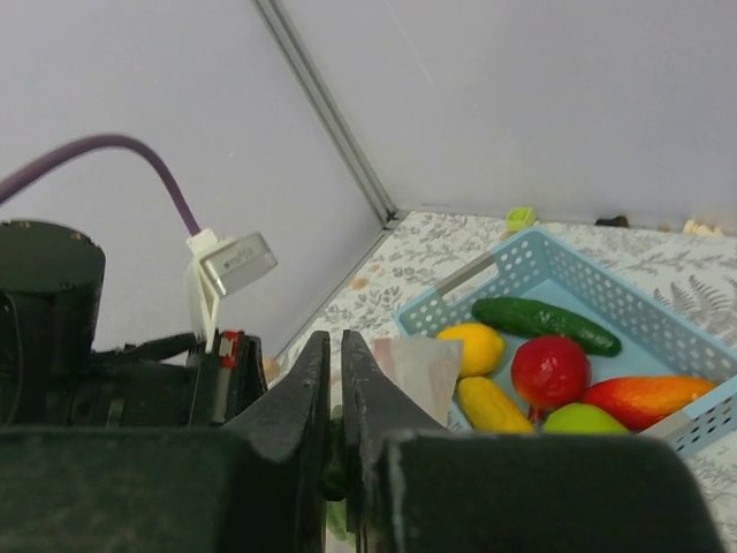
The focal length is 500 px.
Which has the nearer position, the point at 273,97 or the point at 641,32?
the point at 641,32

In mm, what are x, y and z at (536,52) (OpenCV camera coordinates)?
(192, -258, 584)

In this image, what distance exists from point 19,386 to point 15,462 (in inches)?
8.81

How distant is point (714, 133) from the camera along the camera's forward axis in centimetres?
53.7

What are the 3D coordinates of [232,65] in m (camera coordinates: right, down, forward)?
(-0.210, -0.325, 0.755)

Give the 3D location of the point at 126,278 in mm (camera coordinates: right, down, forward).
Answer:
(-352, 2, 700)

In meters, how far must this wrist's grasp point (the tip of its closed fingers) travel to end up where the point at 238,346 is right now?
0.137

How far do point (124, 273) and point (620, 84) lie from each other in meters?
0.672

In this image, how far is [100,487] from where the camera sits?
30 mm

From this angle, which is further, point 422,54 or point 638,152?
point 422,54

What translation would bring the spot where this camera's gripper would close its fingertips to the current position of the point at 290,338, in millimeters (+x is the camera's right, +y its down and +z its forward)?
(-124, 85, 692)

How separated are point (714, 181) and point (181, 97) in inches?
27.16

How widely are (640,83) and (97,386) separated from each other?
58.2cm

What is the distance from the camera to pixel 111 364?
0.819 feet

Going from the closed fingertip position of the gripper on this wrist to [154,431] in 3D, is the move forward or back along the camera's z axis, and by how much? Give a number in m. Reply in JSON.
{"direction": "back", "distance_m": 0.115}

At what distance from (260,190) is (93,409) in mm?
627

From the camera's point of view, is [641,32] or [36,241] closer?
[36,241]

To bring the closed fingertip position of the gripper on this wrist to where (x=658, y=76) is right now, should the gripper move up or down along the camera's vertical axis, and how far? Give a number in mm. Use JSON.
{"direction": "up", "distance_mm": 226}

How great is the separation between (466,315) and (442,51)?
0.345 m

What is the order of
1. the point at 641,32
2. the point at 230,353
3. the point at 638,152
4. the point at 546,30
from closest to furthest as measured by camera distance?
the point at 230,353 < the point at 641,32 < the point at 546,30 < the point at 638,152

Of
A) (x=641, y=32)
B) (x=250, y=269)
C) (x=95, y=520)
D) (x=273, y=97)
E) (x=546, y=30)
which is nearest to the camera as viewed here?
(x=95, y=520)

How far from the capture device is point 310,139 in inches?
34.32

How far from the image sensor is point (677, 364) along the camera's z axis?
47.6 cm

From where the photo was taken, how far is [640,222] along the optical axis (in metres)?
0.676

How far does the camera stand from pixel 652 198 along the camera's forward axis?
25.14 inches

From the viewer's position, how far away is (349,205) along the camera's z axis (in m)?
0.957

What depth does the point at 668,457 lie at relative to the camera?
1.33 inches
